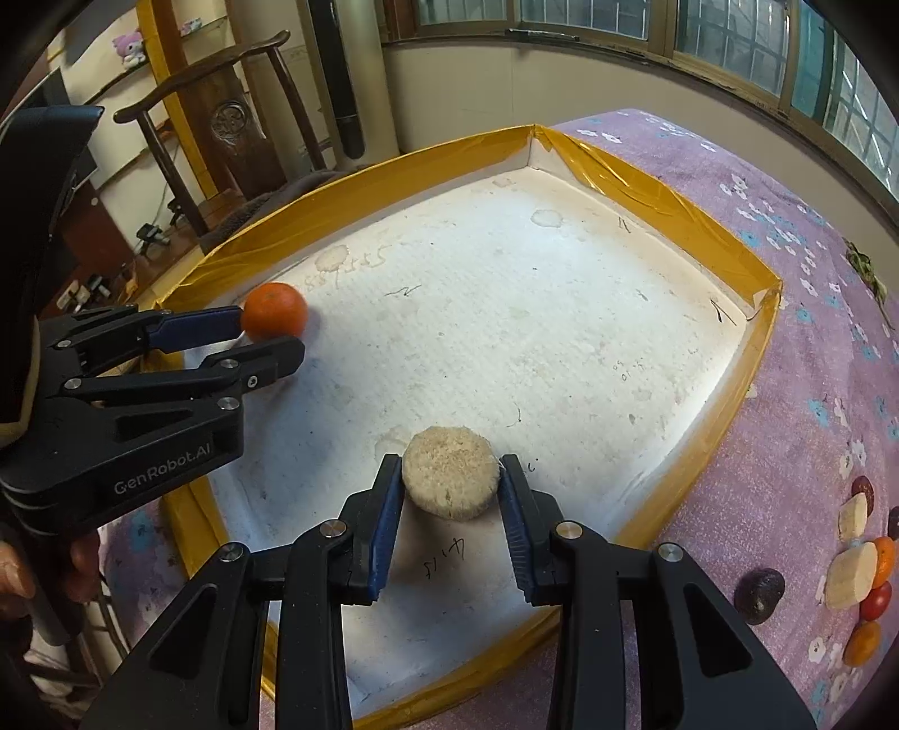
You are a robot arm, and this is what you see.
[INFO] width of the round rice cake seen at [450, 467] in scene (cm): 3.0
[INFO] nearer of the round rice cake seen at [450, 467] and the small orange seen at [276, 310]: round rice cake
